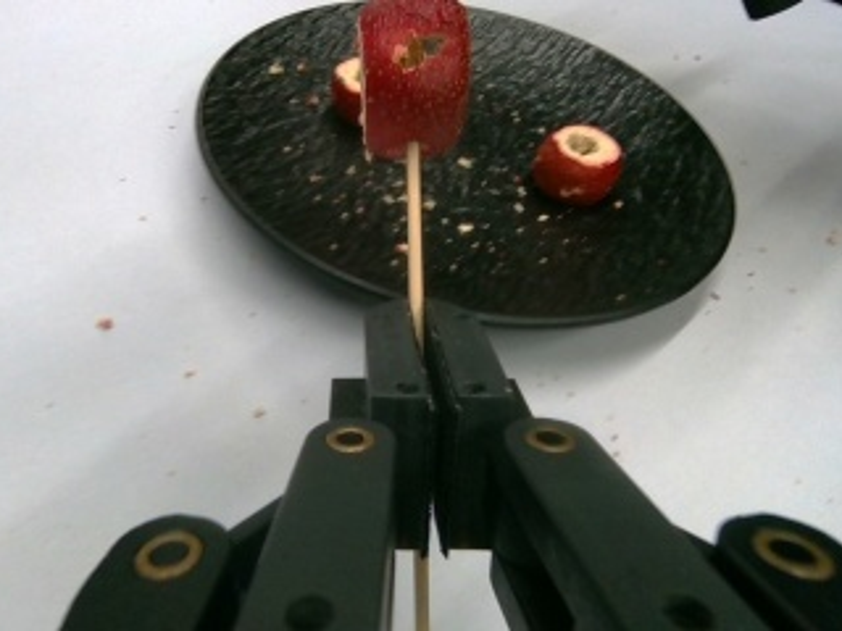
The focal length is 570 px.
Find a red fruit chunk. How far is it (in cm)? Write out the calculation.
Position in the image: (414, 32)
Endpoints: (364, 78), (467, 78)
Apparent span = 467 - 364 = 103 px
Actual span ~ 1.6 cm
Distance = focal length * actual span / apparent span = 570 * 1.6 / 103 = 8.9 cm
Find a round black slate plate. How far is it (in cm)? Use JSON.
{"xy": [540, 264], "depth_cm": 19.1}
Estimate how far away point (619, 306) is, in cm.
17.1
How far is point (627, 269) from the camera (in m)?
0.19
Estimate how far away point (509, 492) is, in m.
0.07
